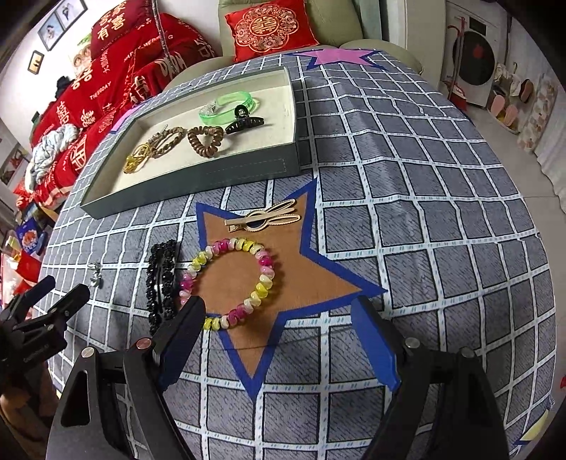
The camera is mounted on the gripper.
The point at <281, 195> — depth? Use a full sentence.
From the look of it, the point at <281, 195> is 17.2 cm from the camera.
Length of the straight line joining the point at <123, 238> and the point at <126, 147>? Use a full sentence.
Measured in 3D, the distance from the point at <123, 238> to the point at <126, 147> is 20.2 cm.
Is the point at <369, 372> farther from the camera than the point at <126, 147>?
no
